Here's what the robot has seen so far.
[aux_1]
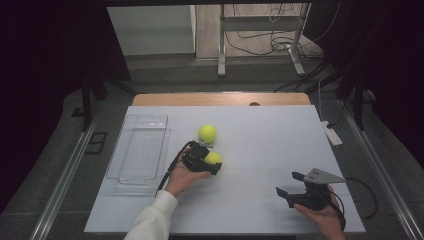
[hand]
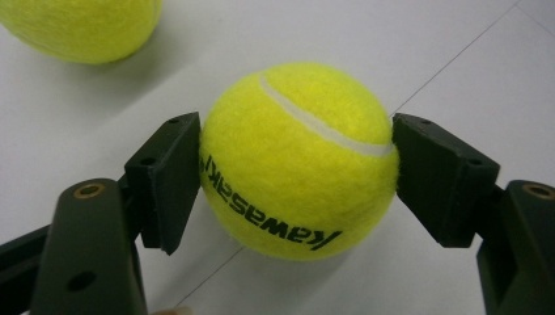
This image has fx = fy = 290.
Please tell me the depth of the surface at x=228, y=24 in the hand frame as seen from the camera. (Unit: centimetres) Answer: roughly 15.7cm
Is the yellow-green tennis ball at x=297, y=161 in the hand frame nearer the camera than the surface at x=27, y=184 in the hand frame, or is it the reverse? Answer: the yellow-green tennis ball at x=297, y=161 in the hand frame
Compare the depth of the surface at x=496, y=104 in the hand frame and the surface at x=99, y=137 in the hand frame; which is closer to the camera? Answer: the surface at x=99, y=137 in the hand frame
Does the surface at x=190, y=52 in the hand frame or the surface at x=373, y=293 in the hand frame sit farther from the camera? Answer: the surface at x=190, y=52 in the hand frame
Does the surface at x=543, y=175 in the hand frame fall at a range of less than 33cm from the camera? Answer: yes
